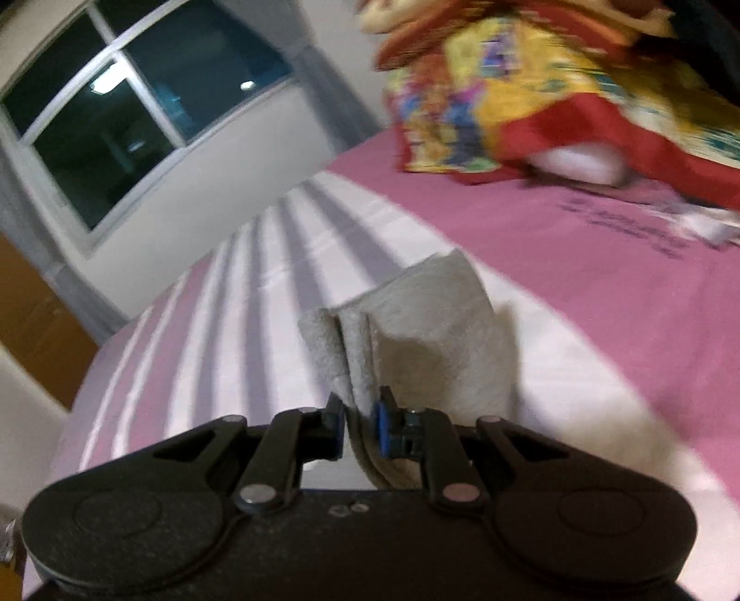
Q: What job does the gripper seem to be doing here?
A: picking up or folding a grey cloth
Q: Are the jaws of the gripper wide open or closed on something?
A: closed on something
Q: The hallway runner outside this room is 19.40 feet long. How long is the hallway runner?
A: 19.40 feet
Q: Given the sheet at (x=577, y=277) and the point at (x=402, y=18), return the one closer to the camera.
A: In the depth comparison of the sheet at (x=577, y=277) and the point at (x=402, y=18), the closer one is the sheet at (x=577, y=277).
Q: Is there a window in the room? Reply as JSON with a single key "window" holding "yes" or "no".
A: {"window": "yes"}
